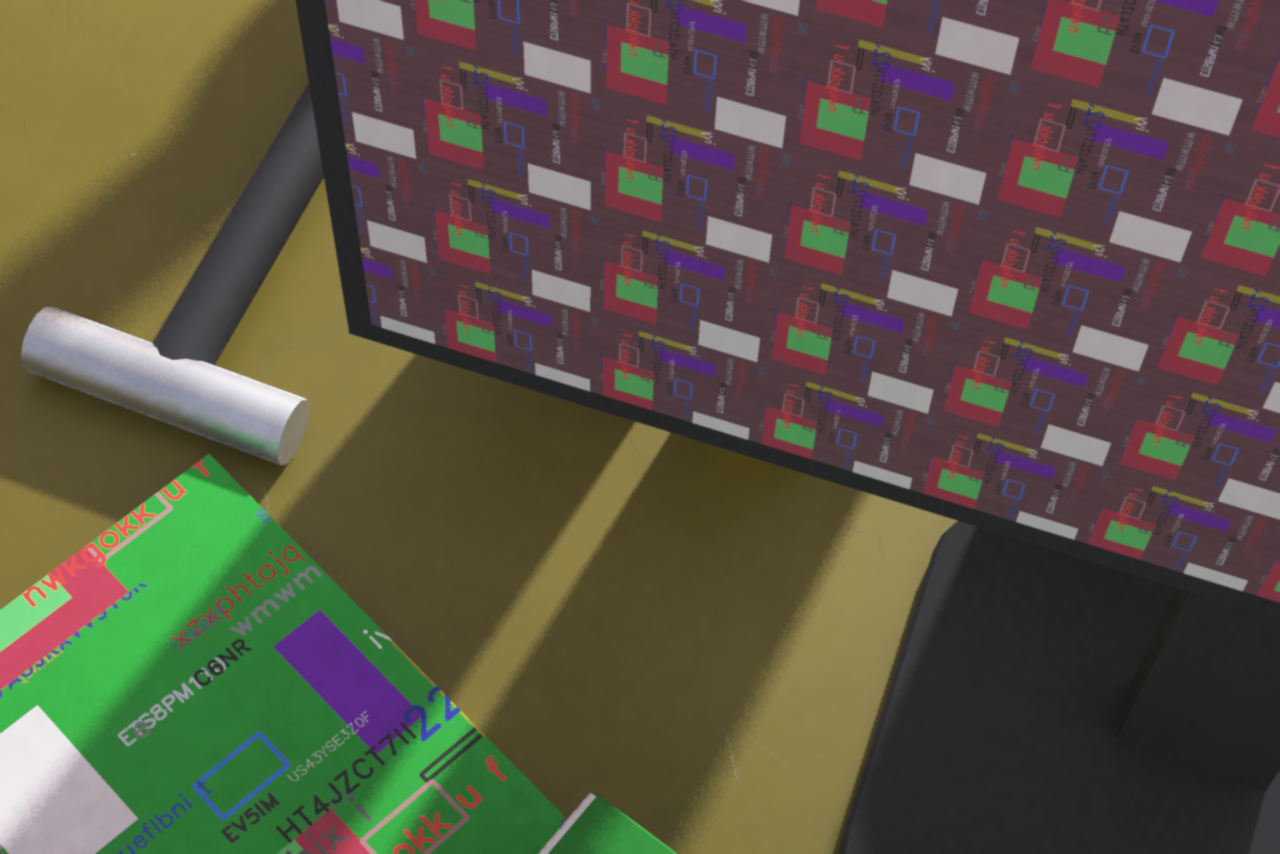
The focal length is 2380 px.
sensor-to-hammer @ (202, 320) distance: 0.92 m.
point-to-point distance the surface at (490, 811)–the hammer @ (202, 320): 0.23 m.
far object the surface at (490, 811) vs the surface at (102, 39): The surface at (102, 39).
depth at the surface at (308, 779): 0.84 m.
